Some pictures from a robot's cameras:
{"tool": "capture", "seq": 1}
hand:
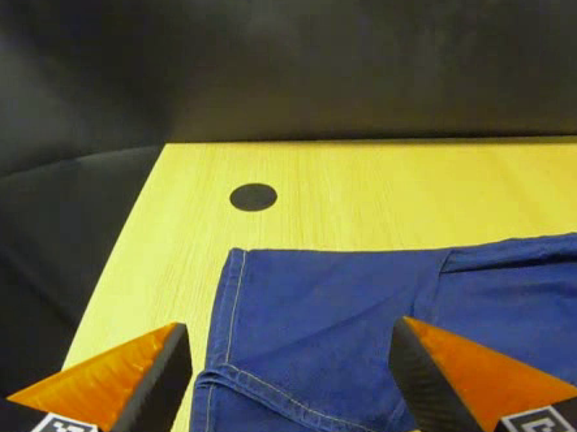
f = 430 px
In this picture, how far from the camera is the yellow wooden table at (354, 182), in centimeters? 50
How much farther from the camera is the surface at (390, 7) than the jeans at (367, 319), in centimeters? 10
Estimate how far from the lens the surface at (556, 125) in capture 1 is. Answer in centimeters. 55
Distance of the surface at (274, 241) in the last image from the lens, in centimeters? 42
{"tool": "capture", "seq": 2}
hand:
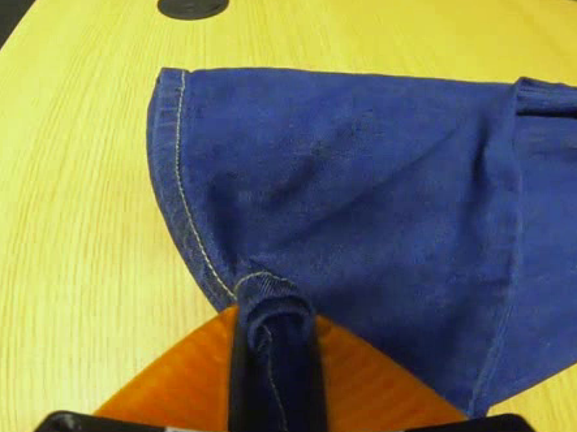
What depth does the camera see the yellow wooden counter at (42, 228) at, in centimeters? 17
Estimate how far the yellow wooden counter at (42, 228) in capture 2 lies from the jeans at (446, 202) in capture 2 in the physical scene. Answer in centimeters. 18
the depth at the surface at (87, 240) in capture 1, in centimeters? 67
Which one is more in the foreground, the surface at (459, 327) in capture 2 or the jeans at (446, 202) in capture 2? surface at (459, 327) in capture 2
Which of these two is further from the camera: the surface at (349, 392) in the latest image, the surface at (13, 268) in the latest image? surface at (13, 268) in the latest image
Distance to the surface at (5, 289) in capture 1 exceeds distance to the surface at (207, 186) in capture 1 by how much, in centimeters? 15
